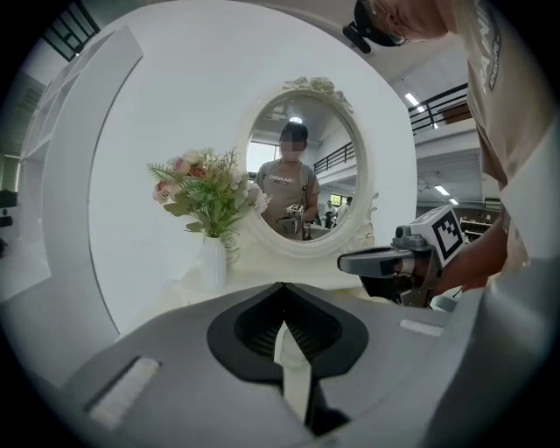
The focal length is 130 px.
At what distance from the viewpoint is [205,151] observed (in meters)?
0.217

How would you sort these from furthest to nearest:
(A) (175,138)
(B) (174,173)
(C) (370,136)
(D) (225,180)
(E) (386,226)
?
(E) (386,226) → (C) (370,136) → (A) (175,138) → (D) (225,180) → (B) (174,173)

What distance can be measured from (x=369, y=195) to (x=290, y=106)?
468 millimetres

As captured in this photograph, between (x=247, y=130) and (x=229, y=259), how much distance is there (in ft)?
1.299

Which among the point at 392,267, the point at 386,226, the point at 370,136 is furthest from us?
the point at 386,226

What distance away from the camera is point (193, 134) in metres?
0.338

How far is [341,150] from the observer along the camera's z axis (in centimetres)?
48.2

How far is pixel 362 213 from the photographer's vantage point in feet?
1.568

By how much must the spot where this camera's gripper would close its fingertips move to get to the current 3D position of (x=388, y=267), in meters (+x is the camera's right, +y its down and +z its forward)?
(0.133, 0.007, 0.032)

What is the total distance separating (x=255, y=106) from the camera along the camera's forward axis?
33.9 centimetres

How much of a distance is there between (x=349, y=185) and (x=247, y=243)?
0.456 m

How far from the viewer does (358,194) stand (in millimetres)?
493

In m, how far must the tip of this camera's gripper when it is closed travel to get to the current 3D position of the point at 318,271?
0.384

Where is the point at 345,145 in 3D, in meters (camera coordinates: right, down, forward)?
(0.265, -0.322, 0.482)

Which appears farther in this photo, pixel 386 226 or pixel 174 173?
pixel 386 226

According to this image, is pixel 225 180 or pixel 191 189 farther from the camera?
pixel 225 180

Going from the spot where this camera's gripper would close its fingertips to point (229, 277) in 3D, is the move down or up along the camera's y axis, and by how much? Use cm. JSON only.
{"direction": "down", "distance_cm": 10.9}

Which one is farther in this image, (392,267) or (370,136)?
(370,136)

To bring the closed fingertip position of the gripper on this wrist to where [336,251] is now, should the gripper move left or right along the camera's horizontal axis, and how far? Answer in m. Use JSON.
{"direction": "right", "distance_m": 0.198}

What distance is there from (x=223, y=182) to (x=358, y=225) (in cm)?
48.5

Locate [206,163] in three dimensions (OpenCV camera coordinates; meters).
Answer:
(-0.146, -0.114, 0.224)

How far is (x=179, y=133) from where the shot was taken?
32.7 cm

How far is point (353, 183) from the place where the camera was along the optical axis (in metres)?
0.503

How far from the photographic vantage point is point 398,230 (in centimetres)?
18.5

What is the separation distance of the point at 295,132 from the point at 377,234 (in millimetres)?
553

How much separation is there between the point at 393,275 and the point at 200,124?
60.7 cm

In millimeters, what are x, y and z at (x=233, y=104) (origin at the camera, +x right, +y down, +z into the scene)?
(-168, -402, 348)
